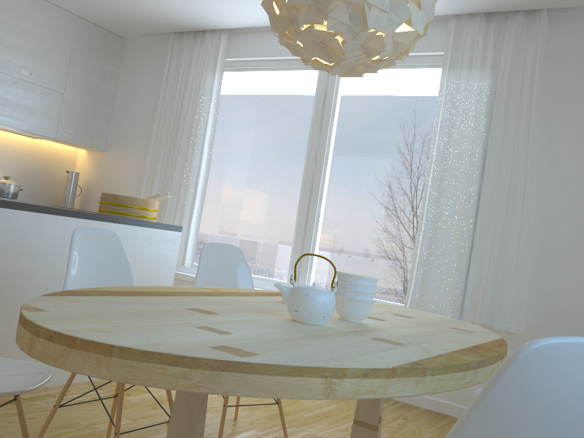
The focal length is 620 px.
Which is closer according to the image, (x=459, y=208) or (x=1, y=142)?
(x=459, y=208)

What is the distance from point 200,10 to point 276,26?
2.96 meters

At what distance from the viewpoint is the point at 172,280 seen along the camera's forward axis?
4.11 meters

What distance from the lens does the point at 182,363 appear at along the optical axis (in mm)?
1175

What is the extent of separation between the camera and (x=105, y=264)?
2.63m

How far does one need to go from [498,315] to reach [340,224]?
1355 mm

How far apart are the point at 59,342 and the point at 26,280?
2.14m

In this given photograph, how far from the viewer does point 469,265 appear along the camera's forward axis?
411cm

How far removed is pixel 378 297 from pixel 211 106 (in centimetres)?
219

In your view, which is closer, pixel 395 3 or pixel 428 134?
pixel 395 3

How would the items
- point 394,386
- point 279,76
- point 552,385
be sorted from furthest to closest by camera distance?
point 279,76 → point 394,386 → point 552,385

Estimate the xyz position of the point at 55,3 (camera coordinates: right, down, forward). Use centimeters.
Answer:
(-208, -189, 531)

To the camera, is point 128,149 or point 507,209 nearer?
point 507,209

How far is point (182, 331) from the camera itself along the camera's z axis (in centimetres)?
142

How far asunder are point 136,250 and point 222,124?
2.01m

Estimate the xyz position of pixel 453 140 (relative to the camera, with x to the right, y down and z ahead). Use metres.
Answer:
(1.10, -0.54, 4.25)

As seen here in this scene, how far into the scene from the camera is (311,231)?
192 inches

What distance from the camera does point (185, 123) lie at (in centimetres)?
545

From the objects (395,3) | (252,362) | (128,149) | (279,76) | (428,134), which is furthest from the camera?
(128,149)

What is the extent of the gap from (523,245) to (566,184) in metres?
0.47

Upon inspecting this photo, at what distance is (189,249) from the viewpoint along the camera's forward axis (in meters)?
5.28

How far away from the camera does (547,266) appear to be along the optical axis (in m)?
3.96

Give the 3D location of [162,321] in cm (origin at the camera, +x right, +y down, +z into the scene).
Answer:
(-32, 25, 152)
